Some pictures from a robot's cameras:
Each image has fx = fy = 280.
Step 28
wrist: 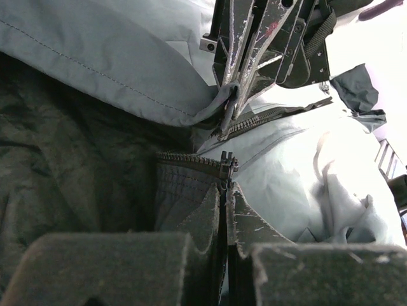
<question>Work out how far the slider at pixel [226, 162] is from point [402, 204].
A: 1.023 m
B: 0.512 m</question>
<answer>B</answer>
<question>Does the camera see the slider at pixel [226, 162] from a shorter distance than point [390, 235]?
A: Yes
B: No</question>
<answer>A</answer>
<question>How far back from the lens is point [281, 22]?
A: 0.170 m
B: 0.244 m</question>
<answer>A</answer>
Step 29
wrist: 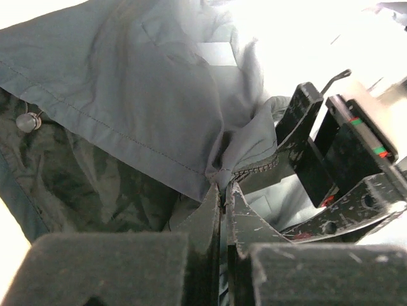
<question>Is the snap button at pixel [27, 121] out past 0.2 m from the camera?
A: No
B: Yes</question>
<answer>B</answer>
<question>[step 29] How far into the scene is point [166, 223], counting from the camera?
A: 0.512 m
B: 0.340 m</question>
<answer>B</answer>
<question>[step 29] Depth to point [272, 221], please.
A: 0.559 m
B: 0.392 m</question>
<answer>B</answer>
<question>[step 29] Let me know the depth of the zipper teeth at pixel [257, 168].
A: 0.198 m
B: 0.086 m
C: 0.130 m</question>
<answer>A</answer>
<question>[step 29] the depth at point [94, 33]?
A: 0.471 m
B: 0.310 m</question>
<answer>B</answer>
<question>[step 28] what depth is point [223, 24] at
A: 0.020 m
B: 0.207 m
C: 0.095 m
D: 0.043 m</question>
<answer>B</answer>
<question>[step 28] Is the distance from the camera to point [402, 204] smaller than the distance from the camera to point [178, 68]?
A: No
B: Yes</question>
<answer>A</answer>
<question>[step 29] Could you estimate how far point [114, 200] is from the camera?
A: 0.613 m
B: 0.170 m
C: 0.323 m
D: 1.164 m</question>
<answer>C</answer>
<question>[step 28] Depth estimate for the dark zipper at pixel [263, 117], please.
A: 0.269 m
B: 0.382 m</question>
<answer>B</answer>
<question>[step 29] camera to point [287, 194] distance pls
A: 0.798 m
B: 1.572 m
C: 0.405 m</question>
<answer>C</answer>
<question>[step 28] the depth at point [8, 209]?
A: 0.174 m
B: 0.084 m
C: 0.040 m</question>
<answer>A</answer>
